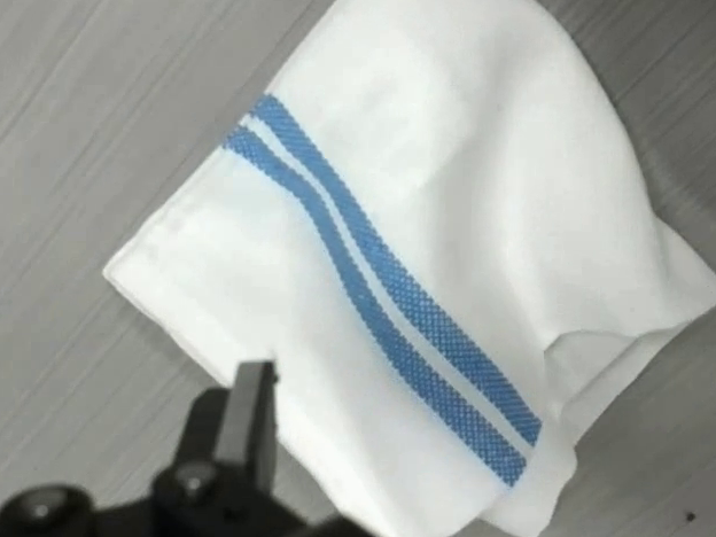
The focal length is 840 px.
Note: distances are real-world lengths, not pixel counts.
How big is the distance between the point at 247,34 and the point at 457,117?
0.264ft

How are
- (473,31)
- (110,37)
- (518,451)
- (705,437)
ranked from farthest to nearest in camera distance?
(705,437) > (110,37) > (518,451) > (473,31)

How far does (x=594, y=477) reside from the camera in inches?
12.73

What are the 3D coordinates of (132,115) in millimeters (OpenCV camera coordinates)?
(-77, -52, 287)

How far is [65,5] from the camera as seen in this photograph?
0.276 m

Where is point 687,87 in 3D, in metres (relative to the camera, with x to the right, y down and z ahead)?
(0.104, -0.057, 0.269)

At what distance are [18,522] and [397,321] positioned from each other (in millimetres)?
157

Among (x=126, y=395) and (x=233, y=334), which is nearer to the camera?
(x=233, y=334)

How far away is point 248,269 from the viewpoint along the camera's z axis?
0.274 meters

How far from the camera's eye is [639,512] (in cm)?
32.5

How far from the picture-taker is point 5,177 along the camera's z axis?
297 millimetres

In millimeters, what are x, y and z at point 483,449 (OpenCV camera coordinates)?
(38, 55, 253)

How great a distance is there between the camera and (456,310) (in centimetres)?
24.8

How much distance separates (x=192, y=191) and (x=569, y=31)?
0.430ft

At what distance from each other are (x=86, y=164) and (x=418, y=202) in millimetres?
124

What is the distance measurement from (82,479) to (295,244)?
0.155 m

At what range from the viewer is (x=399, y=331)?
0.816 feet

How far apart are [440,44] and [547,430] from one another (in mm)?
130

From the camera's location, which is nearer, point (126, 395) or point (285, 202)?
point (285, 202)

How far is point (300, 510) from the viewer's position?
1.129 ft

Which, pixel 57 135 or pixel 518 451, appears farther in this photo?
pixel 57 135

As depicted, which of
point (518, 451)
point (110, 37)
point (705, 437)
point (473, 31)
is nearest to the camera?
point (473, 31)

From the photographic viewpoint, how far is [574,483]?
0.327 metres
